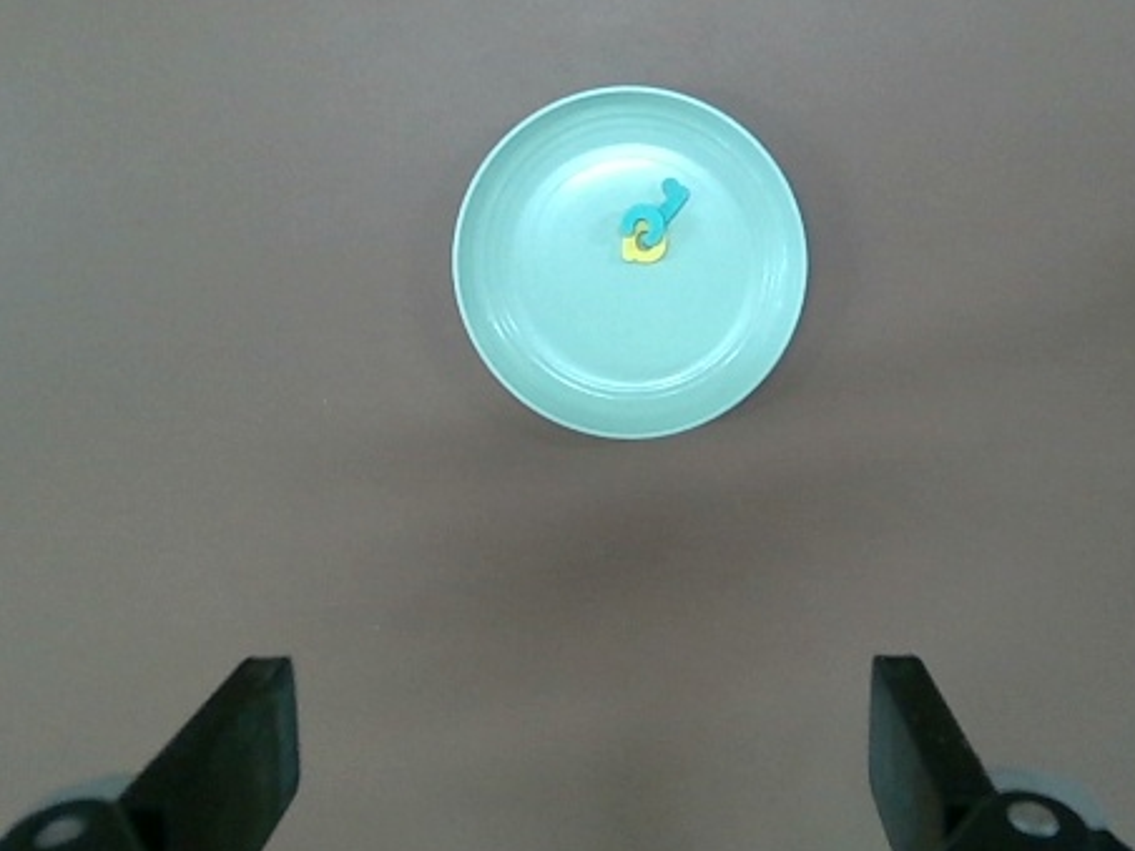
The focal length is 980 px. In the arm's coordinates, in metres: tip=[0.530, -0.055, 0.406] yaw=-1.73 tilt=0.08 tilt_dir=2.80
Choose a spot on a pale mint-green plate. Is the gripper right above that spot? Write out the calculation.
Pale mint-green plate: pixel (616, 347)
Going straight down, the gripper lands at: (640, 302)
Gap right in the image: about -0.014 m
Gap up in the image: about -0.026 m
Image right, in the arm's axes = (cos(yaw), sin(yaw)) = (cos(-1.73), sin(-1.73)) = (-0.159, -0.987)
Image up, in the arm's axes = (-sin(yaw), cos(yaw)) = (0.987, -0.159)
Move = gap right * image right + gap up * image up = -0.014 * (-0.159, -0.987) + (-0.026) * (0.987, -0.159) = (-0.023, 0.018) m
Goal = tip + move = (0.530, -0.055) + (-0.023, 0.018) = (0.507, -0.037) m
Length of the move = sqrt((-0.023)^2 + 0.018^2) = 0.029 m
Lined up (within 0.02 m)? 0.029 >= 0.02, so no
